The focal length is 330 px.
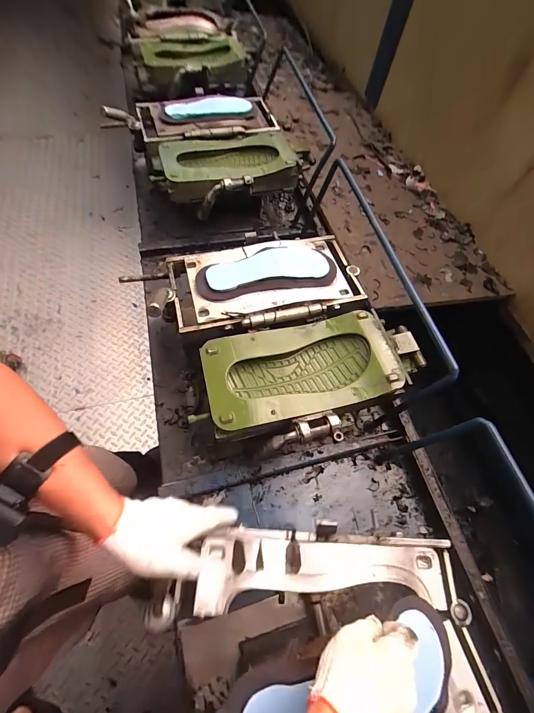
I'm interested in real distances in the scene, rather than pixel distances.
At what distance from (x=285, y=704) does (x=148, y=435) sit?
1.08 metres

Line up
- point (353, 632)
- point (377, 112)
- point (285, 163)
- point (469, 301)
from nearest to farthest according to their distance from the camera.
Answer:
point (353, 632) → point (285, 163) → point (469, 301) → point (377, 112)

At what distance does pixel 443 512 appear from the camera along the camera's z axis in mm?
639

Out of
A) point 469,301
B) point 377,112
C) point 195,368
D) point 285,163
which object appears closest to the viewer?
point 195,368

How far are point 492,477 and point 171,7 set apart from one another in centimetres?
223.6

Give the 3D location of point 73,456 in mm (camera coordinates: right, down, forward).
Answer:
(-207, 107, 349)

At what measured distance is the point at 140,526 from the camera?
0.36m

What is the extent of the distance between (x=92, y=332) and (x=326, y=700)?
153.6 cm

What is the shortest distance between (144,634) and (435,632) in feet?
3.40

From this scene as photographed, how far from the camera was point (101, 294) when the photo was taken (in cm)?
161.6

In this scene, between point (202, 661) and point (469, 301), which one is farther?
point (469, 301)

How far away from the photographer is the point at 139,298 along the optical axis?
1610 millimetres

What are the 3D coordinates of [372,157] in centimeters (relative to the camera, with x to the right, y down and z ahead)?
(42.9, -80.8, 132.4)

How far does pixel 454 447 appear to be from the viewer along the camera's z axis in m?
1.36

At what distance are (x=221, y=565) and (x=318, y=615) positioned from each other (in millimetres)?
210

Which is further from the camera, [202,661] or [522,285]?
[522,285]

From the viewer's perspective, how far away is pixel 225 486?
1.965 feet

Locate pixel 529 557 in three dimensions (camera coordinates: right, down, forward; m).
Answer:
(0.930, 0.714, 1.155)

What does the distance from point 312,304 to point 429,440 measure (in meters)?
0.32

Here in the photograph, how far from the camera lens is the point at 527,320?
3.162ft

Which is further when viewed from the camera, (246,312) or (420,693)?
(246,312)

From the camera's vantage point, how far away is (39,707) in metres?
0.92

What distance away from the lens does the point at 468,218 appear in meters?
1.15
